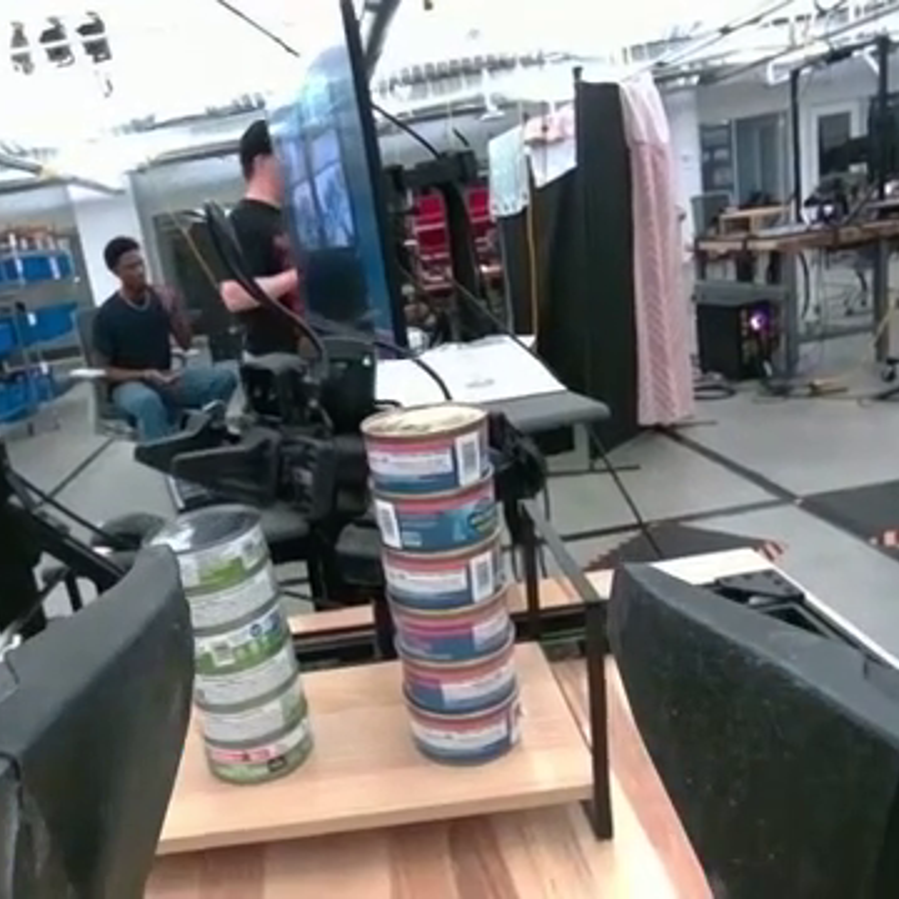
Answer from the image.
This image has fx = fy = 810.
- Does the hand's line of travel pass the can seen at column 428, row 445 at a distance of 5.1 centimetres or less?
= Nope
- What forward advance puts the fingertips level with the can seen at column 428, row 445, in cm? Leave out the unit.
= 38.5
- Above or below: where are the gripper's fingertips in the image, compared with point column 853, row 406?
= Below
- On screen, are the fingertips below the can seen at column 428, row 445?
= Yep
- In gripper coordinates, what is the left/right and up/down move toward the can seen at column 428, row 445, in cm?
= right by 4.7 / down by 11.5
